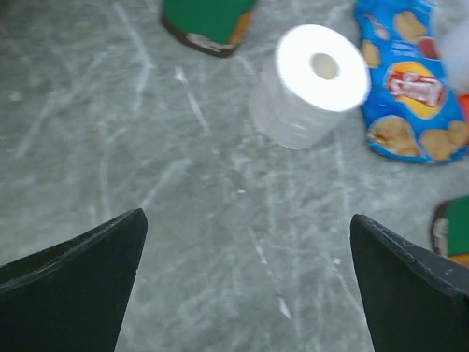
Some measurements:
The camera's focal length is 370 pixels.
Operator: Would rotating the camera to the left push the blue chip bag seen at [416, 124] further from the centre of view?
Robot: yes
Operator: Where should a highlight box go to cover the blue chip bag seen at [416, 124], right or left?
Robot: right
